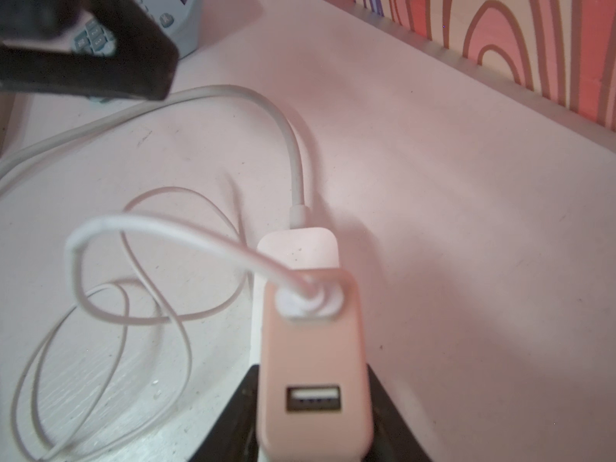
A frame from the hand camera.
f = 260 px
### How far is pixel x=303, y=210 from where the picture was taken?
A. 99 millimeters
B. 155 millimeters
B

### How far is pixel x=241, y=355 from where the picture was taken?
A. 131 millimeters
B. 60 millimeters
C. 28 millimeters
A

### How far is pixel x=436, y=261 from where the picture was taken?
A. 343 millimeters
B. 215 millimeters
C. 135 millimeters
C

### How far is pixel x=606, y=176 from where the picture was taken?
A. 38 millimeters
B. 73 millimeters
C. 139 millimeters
C

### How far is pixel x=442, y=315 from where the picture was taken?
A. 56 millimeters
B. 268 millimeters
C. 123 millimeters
C

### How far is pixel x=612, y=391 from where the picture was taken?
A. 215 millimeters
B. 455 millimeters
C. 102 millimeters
C

